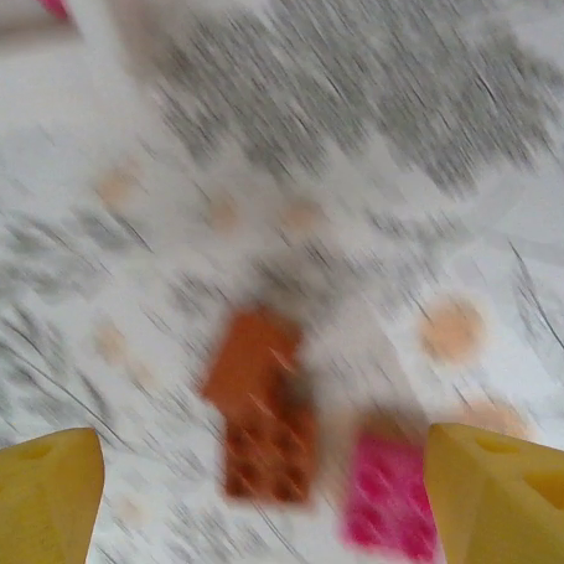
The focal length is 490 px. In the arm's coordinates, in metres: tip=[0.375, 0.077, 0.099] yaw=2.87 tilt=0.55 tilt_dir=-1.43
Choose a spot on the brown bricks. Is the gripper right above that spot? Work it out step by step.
Brown bricks: pixel (257, 405)
Where the gripper would land: (317, 377)
Offset right in the picture ≈ -0.014 m
Offset up in the picture ≈ -0.004 m
Picture right, in the arm's axes = (cos(yaw), sin(yaw)) = (cos(2.87), sin(2.87)) = (-0.963, 0.268)
Picture up, in the arm's axes = (-sin(yaw), cos(yaw)) = (-0.268, -0.963)
Move = offset right * picture right + offset up * picture up = -0.014 * (-0.963, 0.268) + (-0.004) * (-0.268, -0.963) = (0.015, 0.000) m
Target = tip + move = (0.375, 0.077) + (0.015, 0.000) = (0.390, 0.077) m
Distance to move = sqrt(0.015^2 + 0.000^2) = 0.015 m
Lined up (within 0.02 m)? 0.015 < 0.02, so yes
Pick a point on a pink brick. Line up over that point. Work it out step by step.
Pink brick: pixel (391, 496)
Where the gripper would land: (317, 377)
Offset right in the picture ≈ 0.025 m
Offset up in the picture ≈ -0.033 m
Picture right, in the arm's axes = (cos(yaw), sin(yaw)) = (cos(2.87), sin(2.87)) = (-0.963, 0.268)
Picture up, in the arm's axes = (-sin(yaw), cos(yaw)) = (-0.268, -0.963)
Move = offset right * picture right + offset up * picture up = 0.025 * (-0.963, 0.268) + (-0.033) * (-0.268, -0.963) = (-0.015, 0.038) m
Target = tip + move = (0.375, 0.077) + (-0.015, 0.038) = (0.360, 0.115) m
Distance to move = sqrt((-0.015)^2 + 0.038^2) = 0.041 m
Lined up before moving (within 0.02 m)? 0.041 >= 0.02, so no
